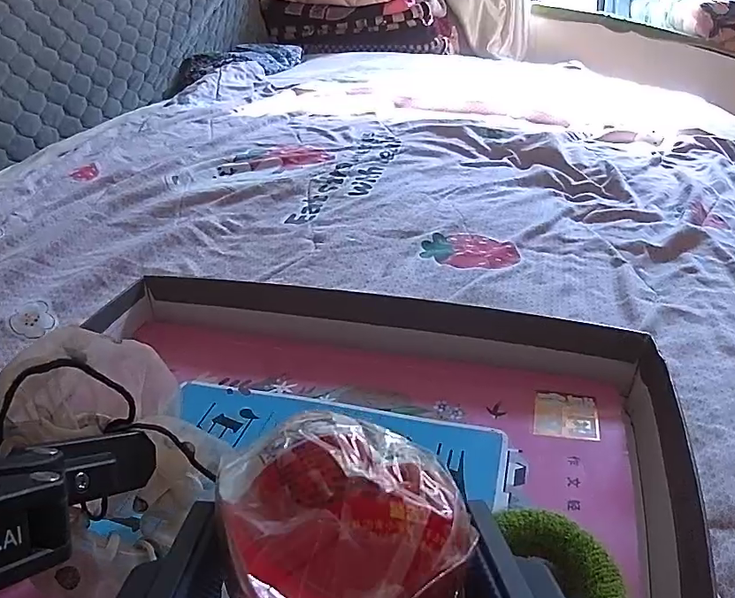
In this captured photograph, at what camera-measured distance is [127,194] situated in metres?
0.510

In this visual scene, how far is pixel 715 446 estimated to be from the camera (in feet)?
0.740

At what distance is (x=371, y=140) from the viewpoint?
639mm

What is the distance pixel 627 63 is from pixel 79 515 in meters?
2.887

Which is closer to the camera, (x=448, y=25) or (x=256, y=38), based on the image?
(x=256, y=38)

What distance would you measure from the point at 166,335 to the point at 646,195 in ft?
1.602

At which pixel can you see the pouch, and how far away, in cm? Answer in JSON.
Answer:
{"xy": [81, 374], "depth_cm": 15.1}

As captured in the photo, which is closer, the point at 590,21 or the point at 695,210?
the point at 695,210

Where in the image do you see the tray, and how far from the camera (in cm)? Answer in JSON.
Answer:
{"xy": [675, 426], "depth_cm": 20.0}

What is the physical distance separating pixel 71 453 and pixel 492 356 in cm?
21.2

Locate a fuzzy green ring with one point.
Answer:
[577, 561]

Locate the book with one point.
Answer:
(560,498)

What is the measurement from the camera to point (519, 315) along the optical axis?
27.6 centimetres

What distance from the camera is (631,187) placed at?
1.764 ft

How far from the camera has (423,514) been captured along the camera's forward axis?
3.64 inches

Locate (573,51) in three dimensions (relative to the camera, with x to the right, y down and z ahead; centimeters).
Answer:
(102.1, -125.8, 237.9)

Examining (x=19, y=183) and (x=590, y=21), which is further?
(x=590, y=21)

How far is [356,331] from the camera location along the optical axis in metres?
0.299

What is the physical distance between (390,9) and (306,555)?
189.1 cm

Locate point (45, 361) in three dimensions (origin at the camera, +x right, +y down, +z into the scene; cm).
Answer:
(-9.4, 1.6, 13.9)

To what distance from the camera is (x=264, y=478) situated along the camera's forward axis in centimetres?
9.7
